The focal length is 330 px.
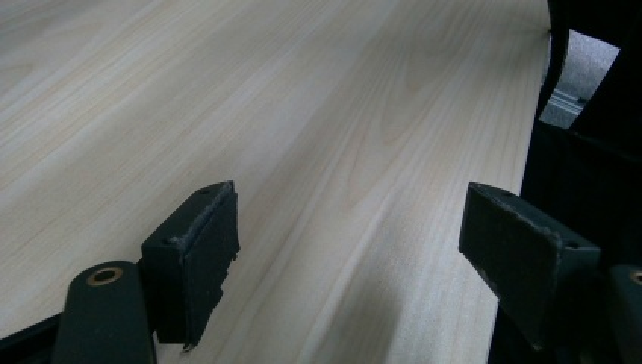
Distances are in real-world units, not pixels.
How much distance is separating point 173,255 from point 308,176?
0.290ft

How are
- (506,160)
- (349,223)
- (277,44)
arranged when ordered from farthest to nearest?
1. (277,44)
2. (506,160)
3. (349,223)

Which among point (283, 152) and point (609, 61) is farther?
point (609, 61)

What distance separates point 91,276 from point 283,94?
0.13m

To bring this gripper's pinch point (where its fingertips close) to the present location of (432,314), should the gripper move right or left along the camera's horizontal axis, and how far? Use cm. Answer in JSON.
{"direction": "right", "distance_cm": 3.2}

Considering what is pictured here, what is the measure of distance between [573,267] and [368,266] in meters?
0.07

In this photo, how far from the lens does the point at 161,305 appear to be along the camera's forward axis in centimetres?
6.5

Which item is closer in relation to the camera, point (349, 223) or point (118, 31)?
point (349, 223)

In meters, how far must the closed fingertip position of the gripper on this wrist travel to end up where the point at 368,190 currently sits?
0.04

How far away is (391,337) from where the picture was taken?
117 mm

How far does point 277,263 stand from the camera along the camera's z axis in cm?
12.6

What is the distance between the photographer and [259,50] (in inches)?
7.26

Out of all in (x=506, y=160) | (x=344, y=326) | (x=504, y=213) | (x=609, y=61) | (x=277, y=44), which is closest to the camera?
(x=504, y=213)

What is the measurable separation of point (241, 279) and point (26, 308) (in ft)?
0.23

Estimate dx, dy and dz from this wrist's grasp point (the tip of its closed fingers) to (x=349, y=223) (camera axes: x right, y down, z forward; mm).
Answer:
(2, 10, 24)

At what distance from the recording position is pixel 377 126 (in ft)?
0.55

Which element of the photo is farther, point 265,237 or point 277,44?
point 277,44

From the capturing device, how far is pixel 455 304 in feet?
0.41

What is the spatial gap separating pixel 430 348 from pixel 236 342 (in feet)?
0.22

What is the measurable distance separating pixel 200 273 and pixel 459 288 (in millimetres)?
103

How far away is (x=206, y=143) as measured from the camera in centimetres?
14.9

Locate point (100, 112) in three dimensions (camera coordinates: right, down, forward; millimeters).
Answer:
(-101, -32, 150)

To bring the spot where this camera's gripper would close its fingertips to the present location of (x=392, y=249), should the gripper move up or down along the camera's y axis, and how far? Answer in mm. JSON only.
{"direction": "down", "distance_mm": 20}

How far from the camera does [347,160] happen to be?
0.15 metres

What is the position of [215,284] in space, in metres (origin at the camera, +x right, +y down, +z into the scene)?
(-0.025, 0.024, 0.078)

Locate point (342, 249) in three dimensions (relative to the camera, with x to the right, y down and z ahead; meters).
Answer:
(0.009, 0.027, 0.131)

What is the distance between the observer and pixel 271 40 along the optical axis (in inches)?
7.48
